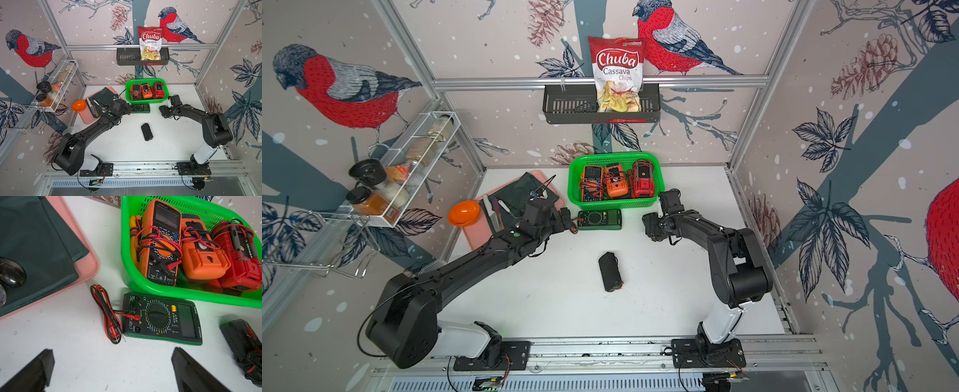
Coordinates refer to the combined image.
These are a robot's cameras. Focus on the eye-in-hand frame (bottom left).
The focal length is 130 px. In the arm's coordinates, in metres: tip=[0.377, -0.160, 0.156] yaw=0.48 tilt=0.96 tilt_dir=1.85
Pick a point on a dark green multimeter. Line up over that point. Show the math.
Dark green multimeter: at (161, 317)
Spot straight below the gripper: (91, 350)
Error right in the image ≈ 0.131 m
Error up in the image ≈ 0.052 m
Image right, in the arm's axes = (cos(yaw), sin(yaw)) = (cos(0.48), sin(0.48)) = (0.887, 0.462)
Image up, in the arm's axes = (-sin(yaw), cos(yaw)) = (-0.462, 0.887)
Move = error right * image right + error up * image up = 0.131 * (0.887, 0.462) + 0.052 * (-0.462, 0.887) = (0.092, 0.107) m
Target = tip + move = (0.377, -0.160) + (0.092, 0.107) = (0.469, -0.053) m
Distance to move = sqrt(0.092^2 + 0.107^2) = 0.141 m
Lined up before moving (within 0.02 m)? 0.141 >= 0.02, so no
